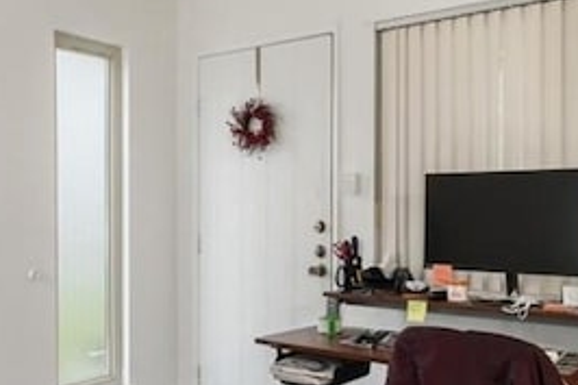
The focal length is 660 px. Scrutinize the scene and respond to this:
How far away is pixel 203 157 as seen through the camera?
4.19 m

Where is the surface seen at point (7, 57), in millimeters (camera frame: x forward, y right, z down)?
(3517, -1394, -666)

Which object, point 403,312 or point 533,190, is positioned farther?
point 403,312

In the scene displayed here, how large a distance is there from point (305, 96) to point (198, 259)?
50.0 inches

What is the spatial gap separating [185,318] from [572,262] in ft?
8.40

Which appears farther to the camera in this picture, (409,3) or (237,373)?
(237,373)

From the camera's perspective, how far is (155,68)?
4.22m

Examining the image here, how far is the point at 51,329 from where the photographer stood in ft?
12.0

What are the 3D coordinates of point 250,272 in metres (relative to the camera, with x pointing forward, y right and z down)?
(3.91, -0.21, 0.48)

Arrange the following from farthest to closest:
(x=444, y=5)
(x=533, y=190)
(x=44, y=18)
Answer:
(x=44, y=18) → (x=444, y=5) → (x=533, y=190)

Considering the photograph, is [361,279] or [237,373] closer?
[361,279]

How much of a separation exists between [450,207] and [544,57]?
2.54 ft

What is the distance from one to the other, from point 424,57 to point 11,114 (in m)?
2.10

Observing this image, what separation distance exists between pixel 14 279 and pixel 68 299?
1.27 ft

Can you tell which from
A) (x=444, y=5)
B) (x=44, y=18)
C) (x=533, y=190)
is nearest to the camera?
(x=533, y=190)

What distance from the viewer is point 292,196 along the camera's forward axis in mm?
3735

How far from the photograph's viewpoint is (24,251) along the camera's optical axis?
140 inches

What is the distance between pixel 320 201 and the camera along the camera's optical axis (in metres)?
3.61

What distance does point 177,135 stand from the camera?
14.2ft

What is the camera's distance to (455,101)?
10.2 feet

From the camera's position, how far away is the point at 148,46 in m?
4.19

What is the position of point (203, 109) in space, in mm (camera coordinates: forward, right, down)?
(4202, -513, -504)

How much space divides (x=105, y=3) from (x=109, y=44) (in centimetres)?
23
